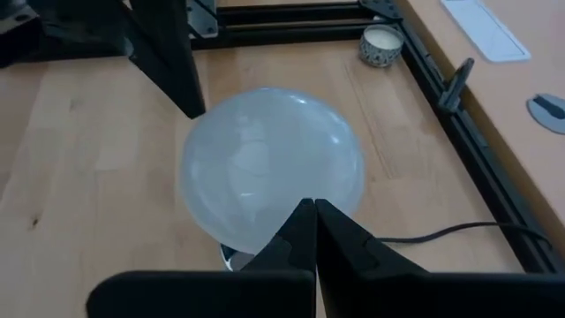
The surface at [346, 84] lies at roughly 41.7cm from the camera.
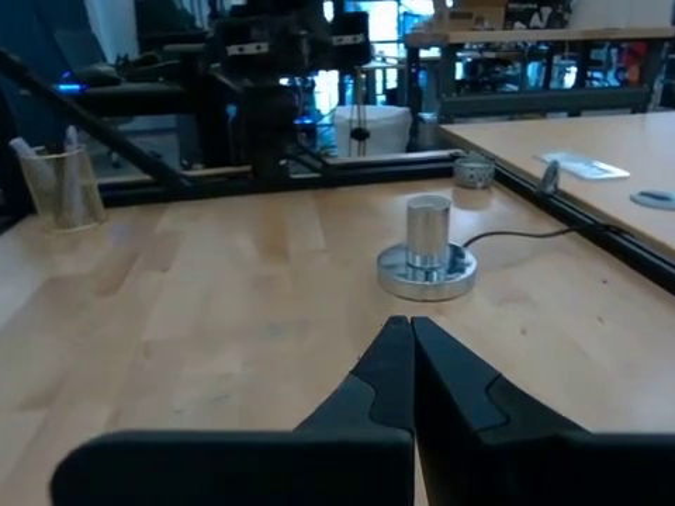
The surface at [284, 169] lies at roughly 74.4cm from the camera.
